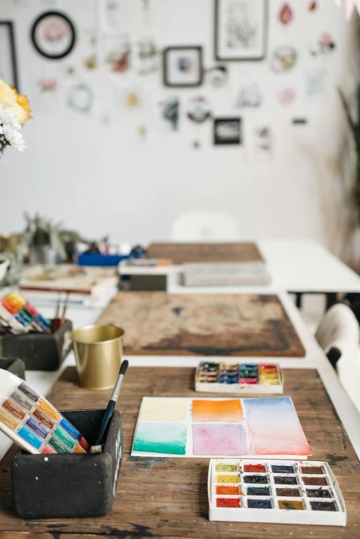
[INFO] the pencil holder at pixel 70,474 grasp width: 10.8 cm.
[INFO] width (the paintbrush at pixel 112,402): 0.8 cm.
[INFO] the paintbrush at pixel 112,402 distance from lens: 81.3 cm.
